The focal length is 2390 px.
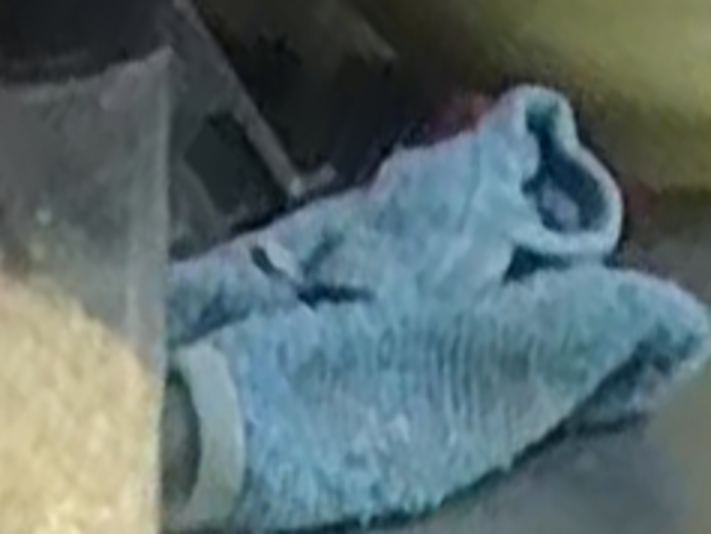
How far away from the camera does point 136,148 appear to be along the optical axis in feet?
1.061

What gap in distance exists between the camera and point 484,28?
1.649 ft

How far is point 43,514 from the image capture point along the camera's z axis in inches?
12.43

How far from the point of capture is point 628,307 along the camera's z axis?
0.389m

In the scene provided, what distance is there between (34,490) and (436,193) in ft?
0.368

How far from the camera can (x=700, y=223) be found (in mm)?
539

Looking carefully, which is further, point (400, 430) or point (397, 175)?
point (397, 175)

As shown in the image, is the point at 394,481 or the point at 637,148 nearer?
the point at 394,481

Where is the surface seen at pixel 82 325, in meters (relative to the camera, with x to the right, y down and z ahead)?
(-0.039, 0.008, 0.345)

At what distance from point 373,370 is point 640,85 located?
0.484 ft

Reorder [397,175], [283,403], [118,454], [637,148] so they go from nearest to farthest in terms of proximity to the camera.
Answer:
1. [118,454]
2. [283,403]
3. [397,175]
4. [637,148]

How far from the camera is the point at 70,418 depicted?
329mm

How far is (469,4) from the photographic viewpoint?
50.5 centimetres

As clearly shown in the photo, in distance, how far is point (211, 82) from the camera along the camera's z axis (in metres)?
0.450

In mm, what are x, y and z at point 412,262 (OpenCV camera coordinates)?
(9, -1, 388)

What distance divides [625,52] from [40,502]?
0.690ft

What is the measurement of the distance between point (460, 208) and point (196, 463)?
0.075 m

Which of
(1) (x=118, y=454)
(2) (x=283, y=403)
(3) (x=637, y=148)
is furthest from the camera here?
(3) (x=637, y=148)

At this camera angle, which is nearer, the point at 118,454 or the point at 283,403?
the point at 118,454

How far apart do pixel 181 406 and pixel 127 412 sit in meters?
0.025

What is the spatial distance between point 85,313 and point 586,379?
0.085m

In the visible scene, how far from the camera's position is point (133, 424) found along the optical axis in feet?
1.084

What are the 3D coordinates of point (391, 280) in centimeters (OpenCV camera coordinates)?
(0.6, 0.2, 38.4)
